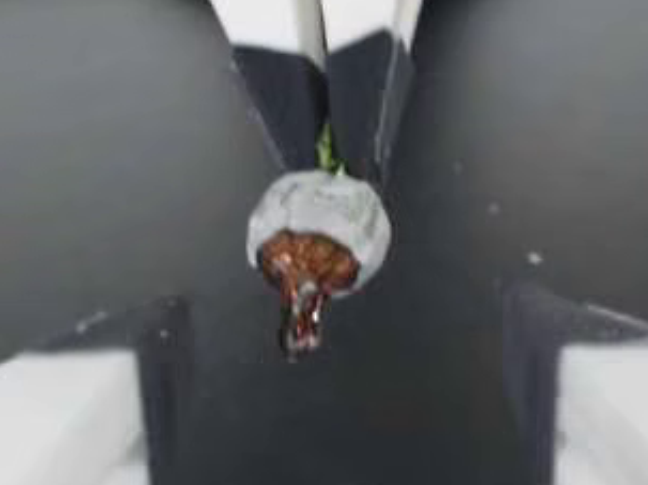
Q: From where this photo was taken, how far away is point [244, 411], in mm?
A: 404 mm
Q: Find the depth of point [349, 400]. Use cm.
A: 40.3 cm
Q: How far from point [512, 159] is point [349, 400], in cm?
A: 12.3 cm
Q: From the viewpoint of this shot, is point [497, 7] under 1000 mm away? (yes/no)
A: yes
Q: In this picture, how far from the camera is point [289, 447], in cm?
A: 39.1 cm
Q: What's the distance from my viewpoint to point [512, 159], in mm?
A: 480 mm
